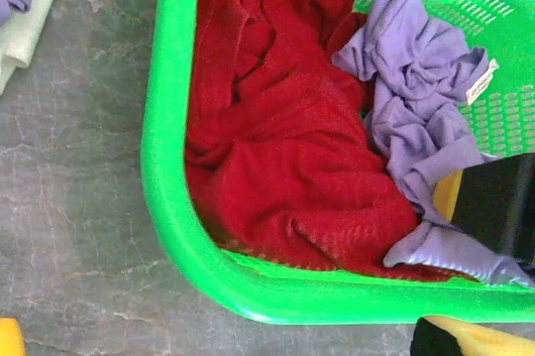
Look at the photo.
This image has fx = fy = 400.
Which vertical direction in the frame moves the gripper away from the green basket located at (157, 149)? Format: JSON
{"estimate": "down"}
From the viewpoint of the camera, is the red shirt located at (287, 149) to the right or left of the green basket located at (157, 149)? Format: JSON
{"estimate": "right"}
Is the red shirt located at (287, 149) closer to the camera or farther from it than the green basket located at (157, 149)? Format: JSON
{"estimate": "farther"}
